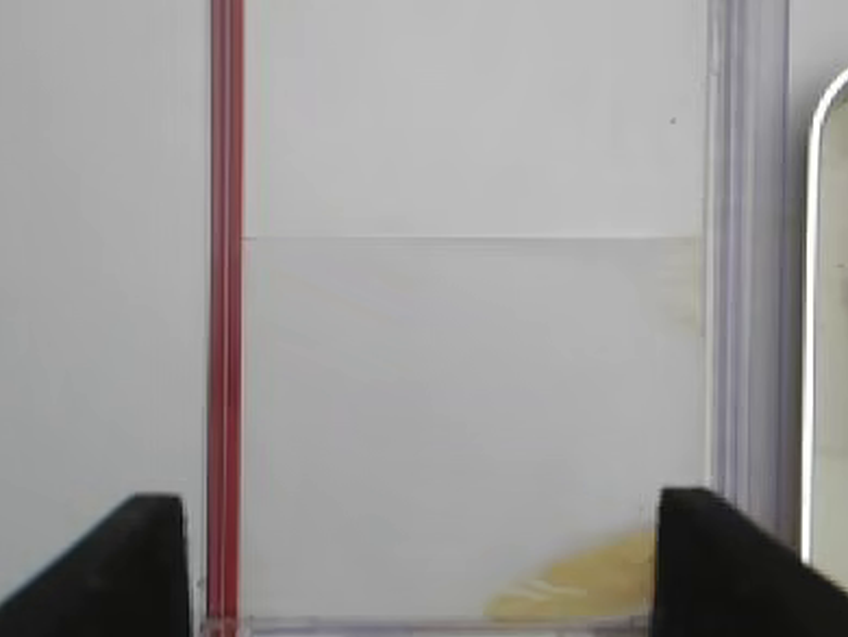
Approach-axis distance from fingertips to the pale yellow scrap at (588, 579), please. Roughly is fine. Answer in a sentence.
It's 8 inches.
How far do I shift left or right to line up with the pale yellow scrap at (588, 579)? Roughly is fine. Tell me briefly.
Looks like 2 inches right.
